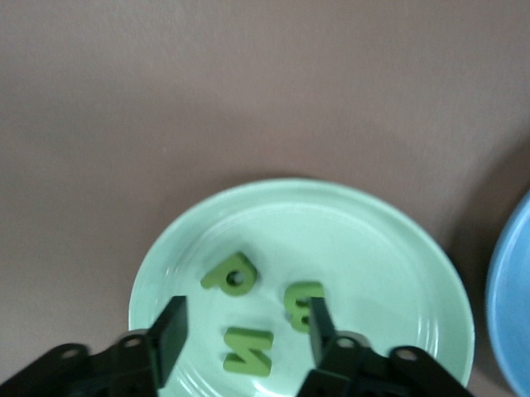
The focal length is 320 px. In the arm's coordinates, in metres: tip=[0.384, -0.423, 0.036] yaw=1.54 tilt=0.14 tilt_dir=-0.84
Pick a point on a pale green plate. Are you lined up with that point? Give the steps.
Pale green plate: at (397, 248)
Spot straight below the gripper: (257, 288)
Error right in the picture ≈ 0.081 m
Error up in the picture ≈ 0.031 m
Picture right, in the arm's axes = (cos(yaw), sin(yaw)) = (cos(1.54), sin(1.54)) = (0.031, 1.000)
Picture up, in the arm's axes = (-sin(yaw), cos(yaw)) = (-1.000, 0.031)
Move = error right × picture right + error up × picture up = 0.081 × (0.031, 1.000) + 0.031 × (-1.000, 0.031) = (-0.028, 0.082) m
Target = tip + move = (0.384, -0.423) + (-0.028, 0.082) = (0.356, -0.341) m
Length of the move = √((-0.028)² + 0.082²) = 0.087 m
Lined up (within 0.02 m)? 0.087 ≥ 0.02, so no
